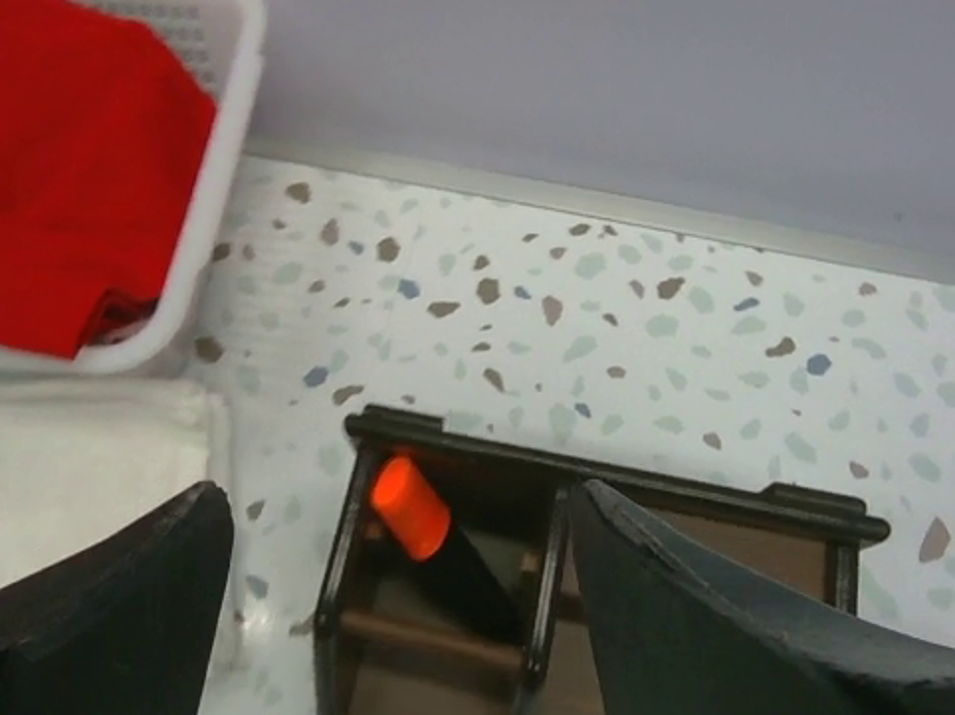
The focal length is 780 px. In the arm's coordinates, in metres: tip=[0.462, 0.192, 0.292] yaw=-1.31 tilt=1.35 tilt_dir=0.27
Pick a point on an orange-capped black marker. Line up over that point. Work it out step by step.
Orange-capped black marker: at (438, 541)
Going straight down, the gripper lands at: (430, 640)
Offset right in the picture ≈ 0.004 m
Offset up in the picture ≈ 0.039 m
Picture right, in the arm's axes = (cos(yaw), sin(yaw)) = (cos(-1.31), sin(-1.31)) = (0.258, -0.966)
Picture up, in the arm's axes = (-sin(yaw), cos(yaw)) = (0.966, 0.258)
Move = offset right · picture right + offset up · picture up = 0.004 · (0.258, -0.966) + 0.039 · (0.966, 0.258) = (0.039, 0.006) m
Goal = tip + move = (0.462, 0.192) + (0.039, 0.006) = (0.501, 0.198) m
Length of the move = √(0.039² + 0.006²) = 0.039 m
Lined up already (within 0.02 m)? 0.039 ≥ 0.02, so no
